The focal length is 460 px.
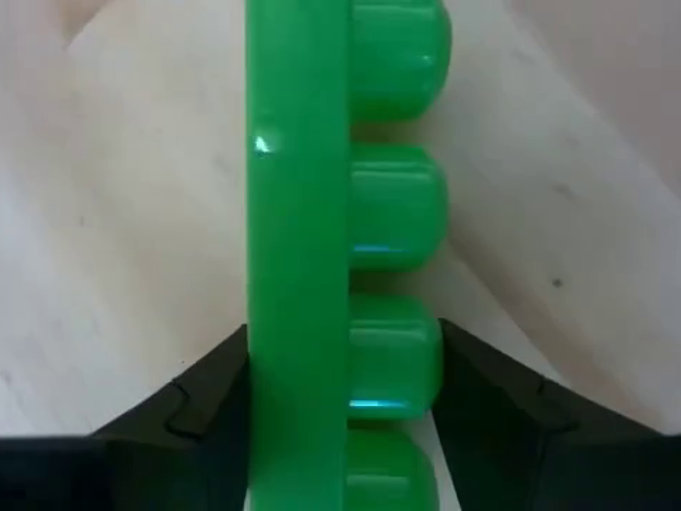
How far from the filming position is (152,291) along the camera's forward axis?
4.79 inches

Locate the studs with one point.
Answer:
[405,383]

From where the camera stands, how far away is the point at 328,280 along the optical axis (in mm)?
83

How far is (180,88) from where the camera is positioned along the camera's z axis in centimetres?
12.1

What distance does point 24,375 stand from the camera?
0.411ft

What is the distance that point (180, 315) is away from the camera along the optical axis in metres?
0.121

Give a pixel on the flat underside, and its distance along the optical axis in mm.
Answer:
[270, 383], 84 mm

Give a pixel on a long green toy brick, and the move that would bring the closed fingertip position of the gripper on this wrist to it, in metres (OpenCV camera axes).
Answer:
(298, 213), offset (-0.008, -0.027, -0.029)

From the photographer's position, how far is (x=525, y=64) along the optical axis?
0.372 feet

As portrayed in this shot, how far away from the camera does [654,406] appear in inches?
4.41

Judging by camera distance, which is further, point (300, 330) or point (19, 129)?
point (19, 129)

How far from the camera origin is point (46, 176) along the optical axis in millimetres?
124

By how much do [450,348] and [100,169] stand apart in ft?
0.337

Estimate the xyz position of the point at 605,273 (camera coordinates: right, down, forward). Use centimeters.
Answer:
(6.2, 0.4, 11.3)

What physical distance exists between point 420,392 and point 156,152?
91mm

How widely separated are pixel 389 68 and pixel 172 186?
0.066 meters

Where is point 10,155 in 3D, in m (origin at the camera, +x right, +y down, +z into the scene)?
(-0.096, -0.029, 0.125)

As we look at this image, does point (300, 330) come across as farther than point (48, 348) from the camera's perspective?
No

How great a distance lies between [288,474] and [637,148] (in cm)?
10.6
